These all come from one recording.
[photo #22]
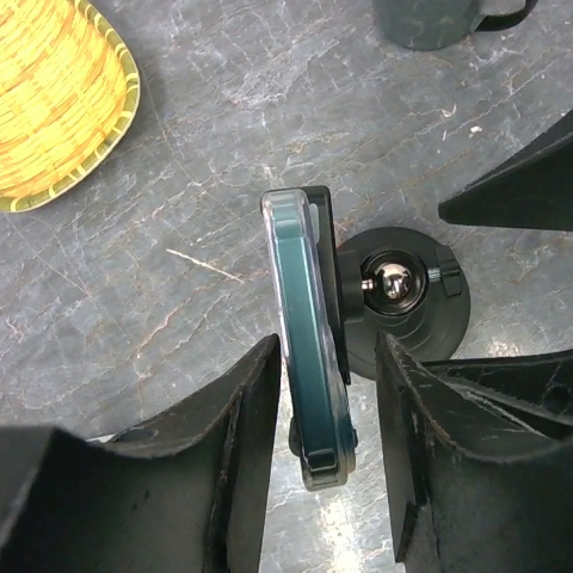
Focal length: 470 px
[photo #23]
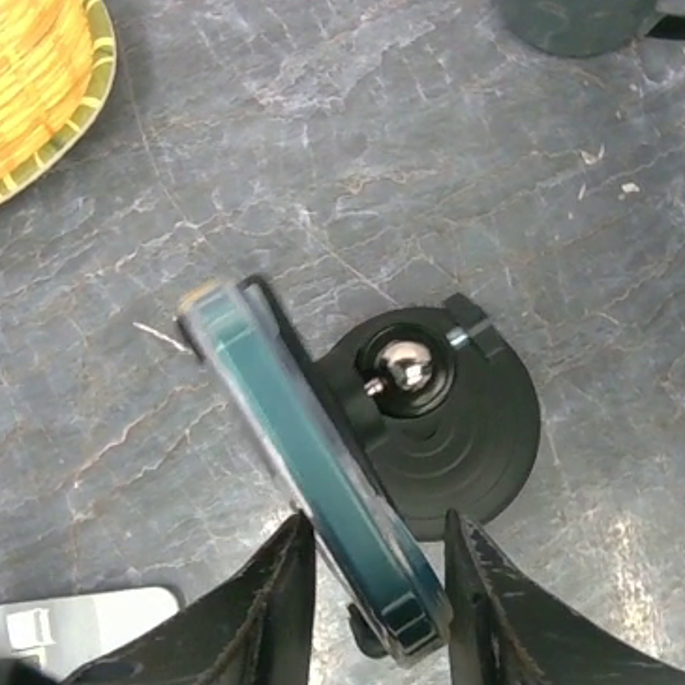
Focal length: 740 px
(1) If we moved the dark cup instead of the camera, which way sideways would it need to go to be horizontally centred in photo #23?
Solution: Left
